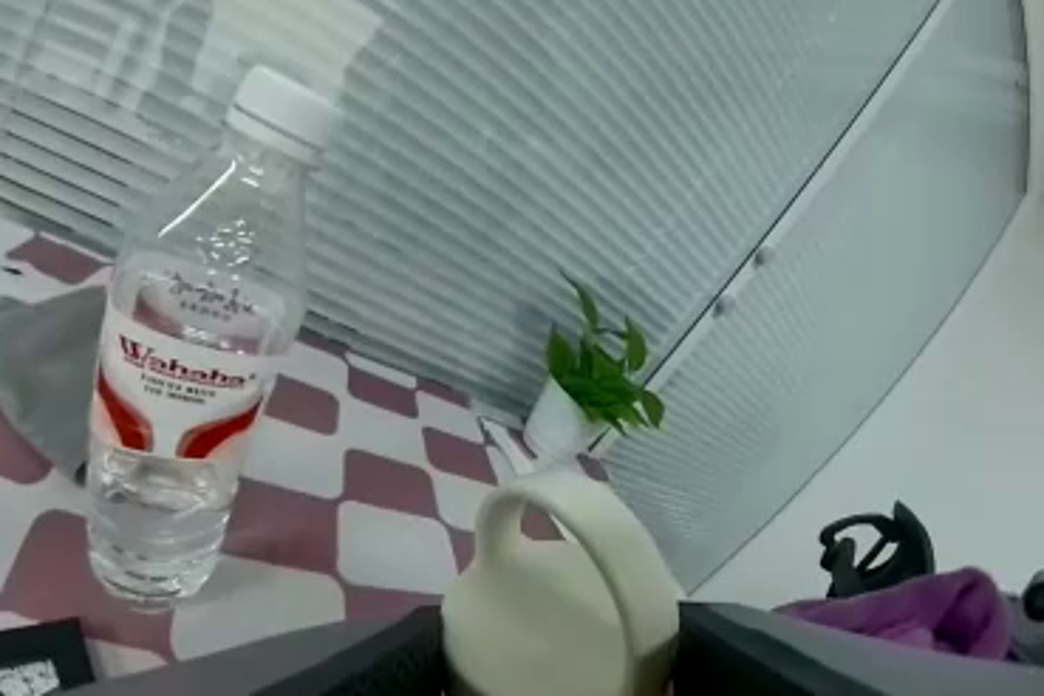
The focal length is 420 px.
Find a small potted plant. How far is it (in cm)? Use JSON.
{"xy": [589, 389], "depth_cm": 52.7}
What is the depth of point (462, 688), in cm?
8.2
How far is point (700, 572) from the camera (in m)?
1.485
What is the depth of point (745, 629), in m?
0.072
